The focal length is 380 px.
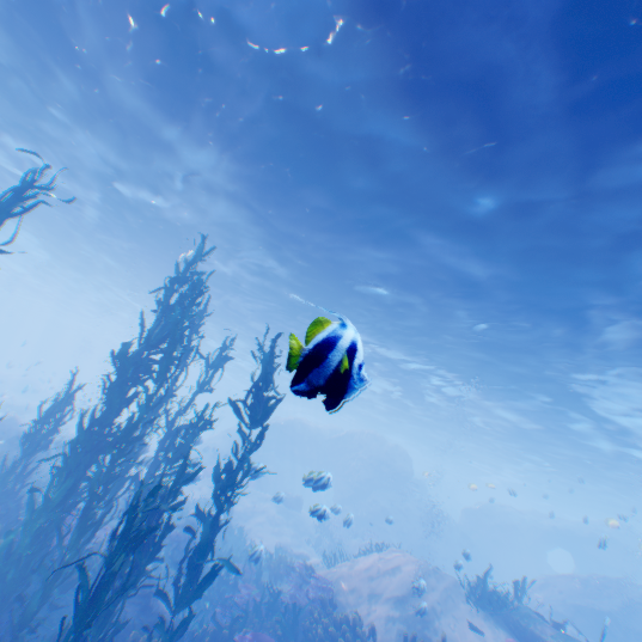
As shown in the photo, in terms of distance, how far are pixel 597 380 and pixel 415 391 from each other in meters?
13.3

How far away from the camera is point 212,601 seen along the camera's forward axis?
472 inches

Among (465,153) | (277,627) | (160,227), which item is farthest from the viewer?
(160,227)

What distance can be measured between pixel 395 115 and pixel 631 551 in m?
40.3

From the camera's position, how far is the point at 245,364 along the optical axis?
4371 cm

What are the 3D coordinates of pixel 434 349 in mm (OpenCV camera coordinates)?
(5967, 1511, 19660)

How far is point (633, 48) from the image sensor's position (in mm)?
5931

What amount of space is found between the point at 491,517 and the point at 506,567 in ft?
12.7

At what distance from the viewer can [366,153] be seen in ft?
32.7

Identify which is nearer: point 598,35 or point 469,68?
point 598,35

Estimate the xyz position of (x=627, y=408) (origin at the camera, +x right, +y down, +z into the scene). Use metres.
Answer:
(14.47, 4.13, 17.18)

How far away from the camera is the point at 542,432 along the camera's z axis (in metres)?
25.3

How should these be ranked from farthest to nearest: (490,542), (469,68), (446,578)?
(490,542)
(446,578)
(469,68)

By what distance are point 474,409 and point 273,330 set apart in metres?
15.4

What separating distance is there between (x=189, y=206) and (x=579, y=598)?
2726cm

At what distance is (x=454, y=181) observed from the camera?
9.61 m

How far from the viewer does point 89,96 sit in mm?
12363

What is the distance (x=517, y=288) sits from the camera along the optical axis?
1247 cm

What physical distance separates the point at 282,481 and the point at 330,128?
3206 cm

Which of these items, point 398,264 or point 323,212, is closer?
point 323,212

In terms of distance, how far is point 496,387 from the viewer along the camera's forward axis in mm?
21166

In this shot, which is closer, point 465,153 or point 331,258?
point 465,153

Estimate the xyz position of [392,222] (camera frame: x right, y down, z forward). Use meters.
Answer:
(2.28, -3.07, 12.00)
